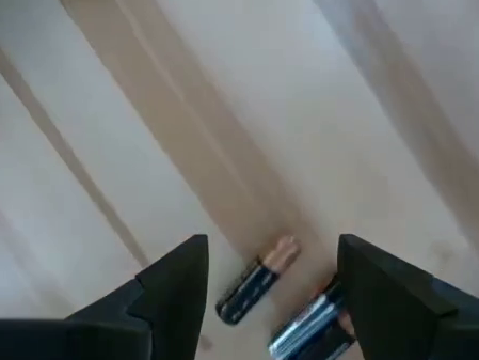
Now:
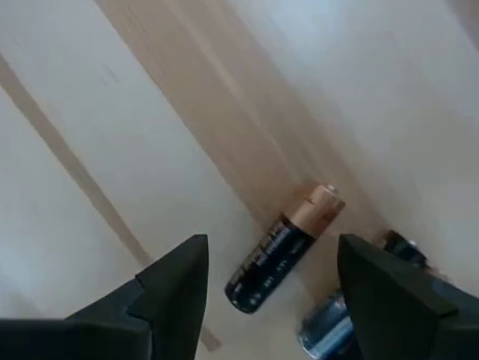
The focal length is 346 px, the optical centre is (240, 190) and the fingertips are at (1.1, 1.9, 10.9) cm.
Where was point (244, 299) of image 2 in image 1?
[229, 315]
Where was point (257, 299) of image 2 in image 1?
[238, 316]
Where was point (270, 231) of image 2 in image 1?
[249, 267]
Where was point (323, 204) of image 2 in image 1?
[285, 250]
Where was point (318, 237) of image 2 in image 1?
[282, 274]
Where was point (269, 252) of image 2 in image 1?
[247, 282]
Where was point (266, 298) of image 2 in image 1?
[244, 316]
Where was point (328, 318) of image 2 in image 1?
[288, 332]
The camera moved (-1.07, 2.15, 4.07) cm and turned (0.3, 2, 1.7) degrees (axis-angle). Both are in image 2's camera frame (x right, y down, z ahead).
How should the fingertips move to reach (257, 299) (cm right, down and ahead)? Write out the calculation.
In image 1: (238, 316)
Lens distortion: small
With the camera's turn undone = (238, 316) rotated by (-0.3, -2, -1.7) degrees = (230, 318)
Disparity in x = 230 - 257 = -27 px
Pixels from centre = 230 - 240 = -10 px
Depth = (focal length × move right - pixels from centre × move ahead) / disparity = (346 × (-1.07) - (-10) × 4.07) / (-27) = (-370.22 - (-40.7)) / (-27) = -329.52 / (-27) = 12.2 cm
Right of the camera = (x - centre x) × depth / focal length = (257 - 240) × 12.2 / 346 = 0.6 cm
Down from the camera = (y - centre y) × depth / focal length = (299 - 190) × 12.2 / 346 = 3.8 cm
From the fingertips = (right, down, depth) - fingertips = (0.6, 3.8, 12.2) - (1.1, 1.9, 10.9) = (-0.5, 1.9, 1.3) cm
Between the fingers? no
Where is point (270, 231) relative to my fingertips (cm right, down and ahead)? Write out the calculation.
In image 1: (249, 267)
Lens distortion: small
With the camera's turn undone = (249, 267) rotated by (-0.3, -2, -1.7) degrees = (239, 269)
Disparity in y = 269 - 231 = 38 px
Pixels from centre = 269 - 190 = 79 px
Depth = (focal length × move down - pixels from centre × move ahead) / disparity = (346 × 2.15 - 79 × 4.07) / 38 = (743.9 - 321.53) / 38 = 422.37 / 38 = 11.1 cm
Right of the camera = (x - centre x) × depth / focal length = (270 - 240) × 11.1 / 346 = 1.0 cm
Down from the camera = (y - centre y) × depth / focal length = (231 - 190) × 11.1 / 346 = 1.3 cm
From the fingertips = (right, down, depth) - fingertips = (1.0, 1.3, 11.1) - (1.1, 1.9, 10.9) = (-0.1, -0.6, 0.2) cm
Between the fingers? yes
